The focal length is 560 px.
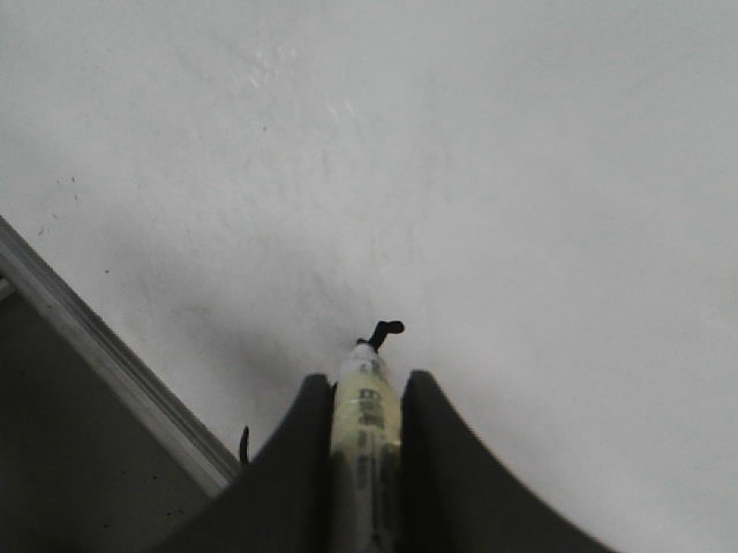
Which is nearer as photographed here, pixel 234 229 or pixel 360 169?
pixel 360 169

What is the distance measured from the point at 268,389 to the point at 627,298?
0.125m

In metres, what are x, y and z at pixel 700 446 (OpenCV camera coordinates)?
(0.087, 0.048, 0.152)

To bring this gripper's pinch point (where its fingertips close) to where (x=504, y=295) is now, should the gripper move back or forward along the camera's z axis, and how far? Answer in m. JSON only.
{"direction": "forward", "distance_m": 0.052}

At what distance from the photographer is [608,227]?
156 mm

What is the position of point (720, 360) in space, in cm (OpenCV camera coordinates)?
(9.0, 2.5, 14.8)

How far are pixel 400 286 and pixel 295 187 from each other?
51 mm

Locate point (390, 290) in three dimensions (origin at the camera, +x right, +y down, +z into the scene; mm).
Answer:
(6, 9, 185)

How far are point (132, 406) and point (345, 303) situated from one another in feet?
0.347

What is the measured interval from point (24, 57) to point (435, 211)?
19.5 cm

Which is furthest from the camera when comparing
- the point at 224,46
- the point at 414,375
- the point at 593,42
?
the point at 224,46

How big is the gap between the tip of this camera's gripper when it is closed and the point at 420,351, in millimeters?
66

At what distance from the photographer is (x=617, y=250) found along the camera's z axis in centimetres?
15.6

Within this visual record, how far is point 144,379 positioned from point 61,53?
138mm

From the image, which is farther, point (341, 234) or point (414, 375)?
point (341, 234)

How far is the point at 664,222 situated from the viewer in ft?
0.493

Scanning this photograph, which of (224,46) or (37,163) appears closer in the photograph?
(224,46)

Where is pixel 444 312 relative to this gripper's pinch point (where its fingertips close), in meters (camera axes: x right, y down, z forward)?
(0.022, -0.017, 0.060)

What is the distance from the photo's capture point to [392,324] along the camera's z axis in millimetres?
185

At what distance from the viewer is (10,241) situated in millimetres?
254

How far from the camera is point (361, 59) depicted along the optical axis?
181 millimetres

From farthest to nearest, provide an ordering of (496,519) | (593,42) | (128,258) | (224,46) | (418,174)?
(128,258)
(224,46)
(418,174)
(593,42)
(496,519)

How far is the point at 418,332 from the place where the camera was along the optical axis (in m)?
0.182

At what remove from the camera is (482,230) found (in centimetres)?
17.0

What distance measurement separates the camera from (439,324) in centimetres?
17.8

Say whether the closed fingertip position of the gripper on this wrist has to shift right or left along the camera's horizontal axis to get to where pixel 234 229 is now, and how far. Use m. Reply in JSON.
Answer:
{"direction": "left", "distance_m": 0.052}

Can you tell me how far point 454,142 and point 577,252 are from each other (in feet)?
0.159
